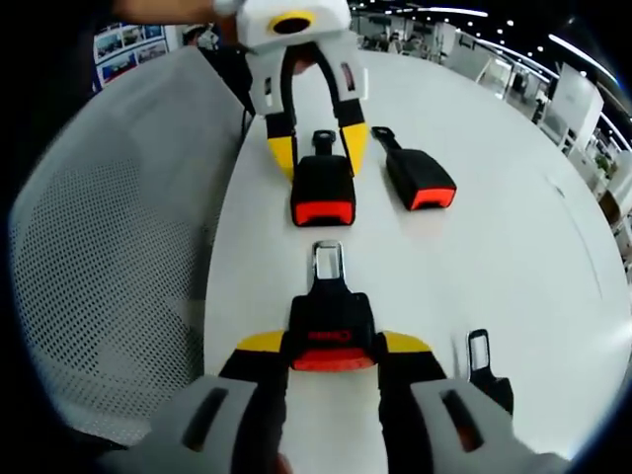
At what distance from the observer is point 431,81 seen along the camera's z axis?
1.660ft

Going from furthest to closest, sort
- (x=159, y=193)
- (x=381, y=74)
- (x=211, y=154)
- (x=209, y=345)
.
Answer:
1. (x=381, y=74)
2. (x=211, y=154)
3. (x=159, y=193)
4. (x=209, y=345)

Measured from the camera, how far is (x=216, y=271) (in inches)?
6.09

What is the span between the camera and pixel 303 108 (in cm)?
31.3

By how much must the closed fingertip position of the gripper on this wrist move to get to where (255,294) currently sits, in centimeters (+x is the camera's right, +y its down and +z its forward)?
(-5.4, -2.3, 1.9)

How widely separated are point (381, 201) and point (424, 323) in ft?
0.371

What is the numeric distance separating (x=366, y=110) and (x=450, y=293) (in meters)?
0.316

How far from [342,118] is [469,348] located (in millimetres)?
201

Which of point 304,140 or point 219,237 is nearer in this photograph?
point 219,237

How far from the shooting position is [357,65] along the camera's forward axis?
0.126m

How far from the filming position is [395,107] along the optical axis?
318 mm

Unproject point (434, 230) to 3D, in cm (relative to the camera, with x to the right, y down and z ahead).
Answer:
(10.0, -1.0, 16.9)

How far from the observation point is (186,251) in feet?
0.567

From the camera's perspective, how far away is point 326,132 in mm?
243

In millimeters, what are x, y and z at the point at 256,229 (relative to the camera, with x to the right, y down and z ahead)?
(-58, -11, 175)

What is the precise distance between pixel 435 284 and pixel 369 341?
0.249ft

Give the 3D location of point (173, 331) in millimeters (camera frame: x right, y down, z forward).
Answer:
(-124, 74, 128)

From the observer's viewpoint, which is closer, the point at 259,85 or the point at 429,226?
the point at 259,85

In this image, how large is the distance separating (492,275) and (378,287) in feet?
0.371

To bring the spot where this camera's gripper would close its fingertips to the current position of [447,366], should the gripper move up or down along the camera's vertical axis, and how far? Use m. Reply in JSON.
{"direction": "down", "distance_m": 0.026}

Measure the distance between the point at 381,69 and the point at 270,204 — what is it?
735 mm

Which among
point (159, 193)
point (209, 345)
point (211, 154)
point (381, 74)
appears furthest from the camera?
point (381, 74)

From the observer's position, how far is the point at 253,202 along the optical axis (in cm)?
19.2

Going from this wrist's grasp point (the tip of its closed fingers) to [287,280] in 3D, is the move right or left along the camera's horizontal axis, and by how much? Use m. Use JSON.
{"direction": "left", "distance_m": 0.030}

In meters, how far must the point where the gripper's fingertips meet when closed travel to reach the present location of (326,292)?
0.030

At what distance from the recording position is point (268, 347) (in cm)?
8.8

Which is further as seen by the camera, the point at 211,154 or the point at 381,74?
the point at 381,74
